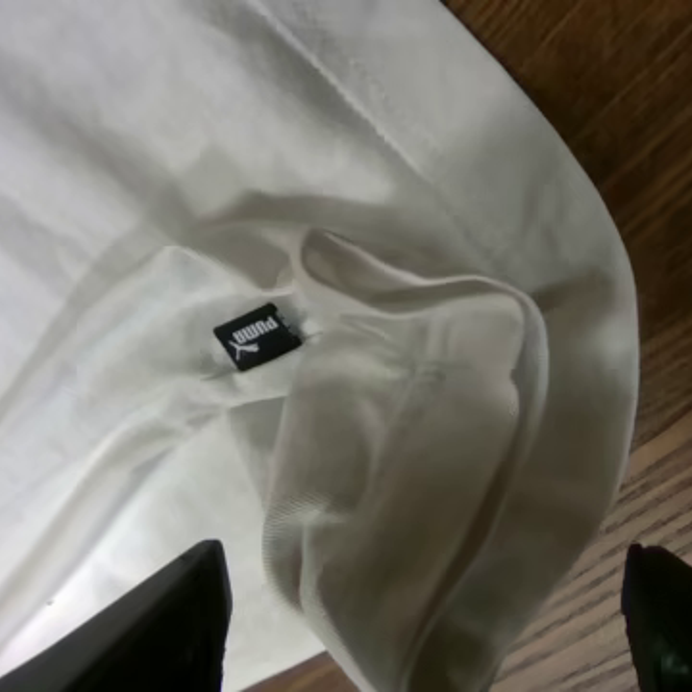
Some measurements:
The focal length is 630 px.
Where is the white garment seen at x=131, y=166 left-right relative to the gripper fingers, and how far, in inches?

left: 3.0 in

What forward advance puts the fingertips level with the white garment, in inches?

approx. 3.4 in

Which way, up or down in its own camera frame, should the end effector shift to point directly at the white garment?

up

